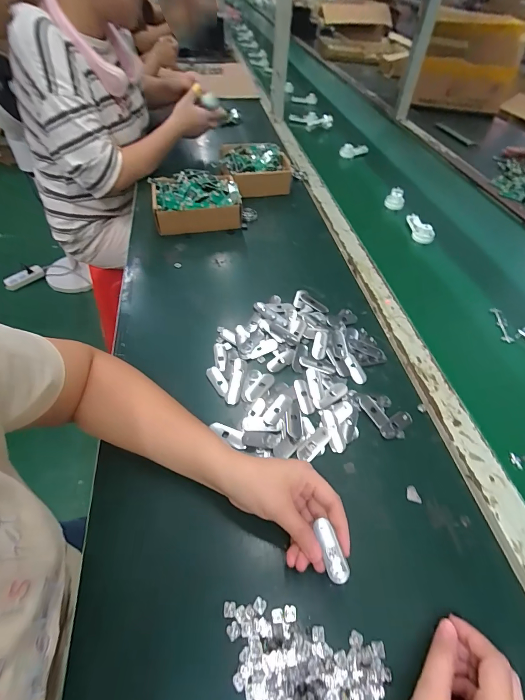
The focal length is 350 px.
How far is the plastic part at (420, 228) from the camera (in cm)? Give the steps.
Edge pixels: (413, 213), (424, 245)
Real size ≈ 6.9 cm
Apparent size = √((424 - 413)² + (245 - 213)²) = 34 px
Depth = focal length · real size / apparent size = 350 · 6.9 / 34 = 71.0 cm
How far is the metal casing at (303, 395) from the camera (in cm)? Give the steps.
Edge pixels: (297, 379), (310, 415)
Real size ≈ 4.9 cm
Apparent size = √((310 - 297)² + (415 - 379)²) = 38 px
Depth = focal length · real size / apparent size = 350 · 4.9 / 38 = 45.1 cm
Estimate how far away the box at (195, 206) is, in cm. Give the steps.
Edge pixels: (151, 202), (241, 202)
Real size ≈ 18.3 cm
Apparent size = 241 - 151 = 90 px
Depth = focal length · real size / apparent size = 350 · 18.3 / 90 = 71.2 cm
